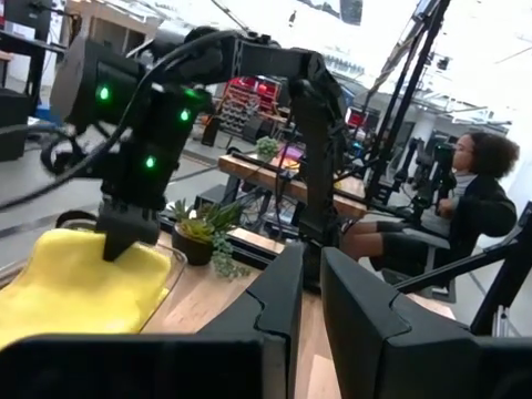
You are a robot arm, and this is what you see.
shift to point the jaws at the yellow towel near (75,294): 24.2 cm to the left and 17.5 cm down
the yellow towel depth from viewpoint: 39.5 cm
